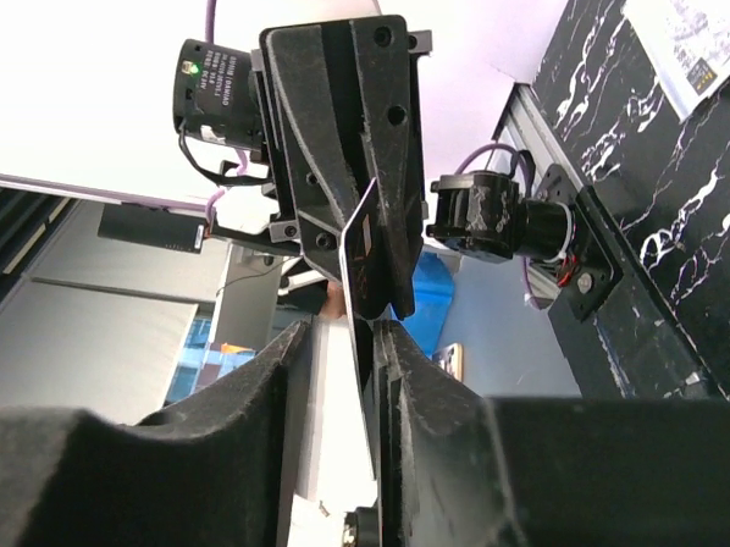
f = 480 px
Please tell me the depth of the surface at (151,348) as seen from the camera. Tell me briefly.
Seen from the camera, the surface at (151,348) lies at a depth of 294.8 cm.
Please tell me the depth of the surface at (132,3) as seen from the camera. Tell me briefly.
Seen from the camera, the surface at (132,3) lies at a depth of 61.0 cm.
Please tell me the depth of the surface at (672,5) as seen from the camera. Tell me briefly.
Seen from the camera, the surface at (672,5) lies at a depth of 39.9 cm.
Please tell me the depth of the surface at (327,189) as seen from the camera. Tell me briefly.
Seen from the camera, the surface at (327,189) lies at a depth of 17.9 cm.
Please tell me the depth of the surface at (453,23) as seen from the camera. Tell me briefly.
Seen from the camera, the surface at (453,23) lies at a depth of 64.4 cm.
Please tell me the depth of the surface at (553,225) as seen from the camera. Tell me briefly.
Seen from the camera, the surface at (553,225) lies at a depth of 48.5 cm.
